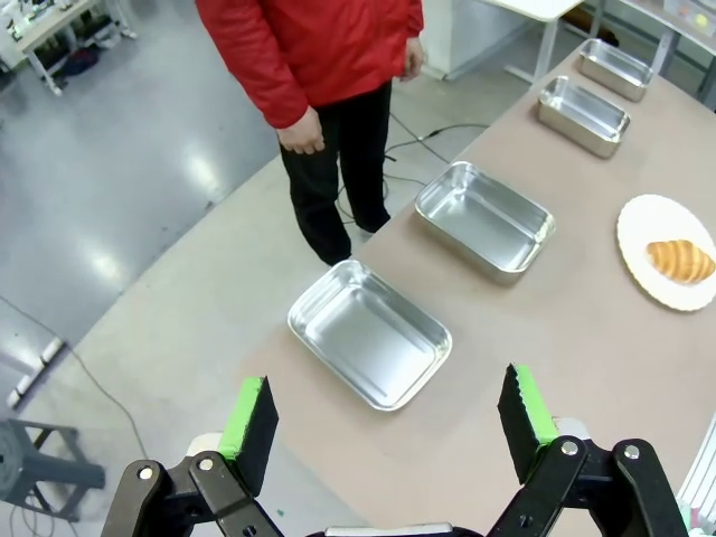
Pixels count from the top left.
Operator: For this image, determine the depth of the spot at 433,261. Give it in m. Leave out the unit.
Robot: 0.58
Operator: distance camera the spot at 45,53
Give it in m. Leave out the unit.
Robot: 2.96
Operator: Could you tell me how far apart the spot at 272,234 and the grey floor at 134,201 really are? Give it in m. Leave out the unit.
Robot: 0.88
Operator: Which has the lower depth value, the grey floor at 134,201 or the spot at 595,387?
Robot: spot at 595,387
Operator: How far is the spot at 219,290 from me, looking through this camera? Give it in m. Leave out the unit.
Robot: 1.62
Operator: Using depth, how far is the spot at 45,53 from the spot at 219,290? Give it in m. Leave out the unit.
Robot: 3.98
